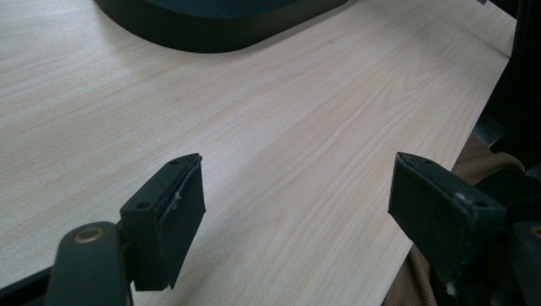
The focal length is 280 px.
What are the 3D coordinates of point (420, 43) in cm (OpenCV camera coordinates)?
(17.1, -12.3, 31.0)

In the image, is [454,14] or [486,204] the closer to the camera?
[486,204]

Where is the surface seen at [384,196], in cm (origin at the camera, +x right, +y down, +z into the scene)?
(7.6, 3.0, 18.2)

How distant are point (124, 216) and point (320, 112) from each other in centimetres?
16.4

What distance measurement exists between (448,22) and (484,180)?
0.698 feet

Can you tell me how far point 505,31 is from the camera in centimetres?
41.7

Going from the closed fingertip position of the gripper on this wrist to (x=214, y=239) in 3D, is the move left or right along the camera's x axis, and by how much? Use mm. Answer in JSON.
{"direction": "left", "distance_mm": 38}

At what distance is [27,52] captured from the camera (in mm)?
159

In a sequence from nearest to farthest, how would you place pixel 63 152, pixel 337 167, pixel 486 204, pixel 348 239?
pixel 486 204, pixel 63 152, pixel 348 239, pixel 337 167

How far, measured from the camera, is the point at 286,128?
0.19 meters

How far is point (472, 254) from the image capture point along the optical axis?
67 millimetres

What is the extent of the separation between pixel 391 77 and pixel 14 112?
0.902 ft

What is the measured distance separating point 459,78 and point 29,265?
1.236 ft

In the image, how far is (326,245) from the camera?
0.502ft

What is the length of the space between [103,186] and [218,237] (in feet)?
0.20

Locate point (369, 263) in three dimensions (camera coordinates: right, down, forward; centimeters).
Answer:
(5.6, 6.3, 15.5)

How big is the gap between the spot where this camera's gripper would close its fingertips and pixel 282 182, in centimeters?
5.4

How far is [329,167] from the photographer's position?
0.18 metres

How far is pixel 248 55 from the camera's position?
8.42 inches

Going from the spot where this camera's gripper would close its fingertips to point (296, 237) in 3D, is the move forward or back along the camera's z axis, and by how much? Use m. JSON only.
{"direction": "forward", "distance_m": 0.038}

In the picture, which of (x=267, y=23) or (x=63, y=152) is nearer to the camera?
(x=63, y=152)

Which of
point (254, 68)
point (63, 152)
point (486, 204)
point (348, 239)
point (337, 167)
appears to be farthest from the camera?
point (254, 68)

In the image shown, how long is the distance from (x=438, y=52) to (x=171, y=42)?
28.9 centimetres

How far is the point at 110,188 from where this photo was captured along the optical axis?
135 mm

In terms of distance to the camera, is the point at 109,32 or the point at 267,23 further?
the point at 267,23

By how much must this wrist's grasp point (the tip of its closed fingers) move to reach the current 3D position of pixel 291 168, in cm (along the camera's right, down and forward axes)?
(0.3, 0.4, 6.0)

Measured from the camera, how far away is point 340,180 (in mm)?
179
